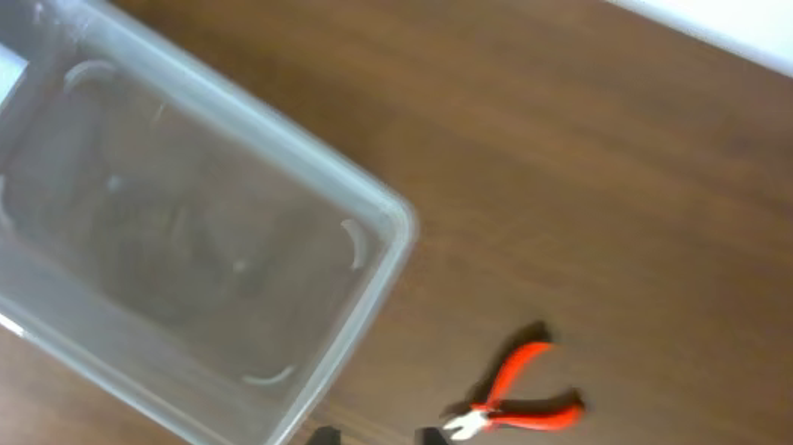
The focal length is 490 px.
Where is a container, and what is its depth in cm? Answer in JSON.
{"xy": [124, 209], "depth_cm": 38.5}
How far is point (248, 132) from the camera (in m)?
0.389
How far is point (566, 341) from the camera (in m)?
0.391
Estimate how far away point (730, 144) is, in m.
0.398
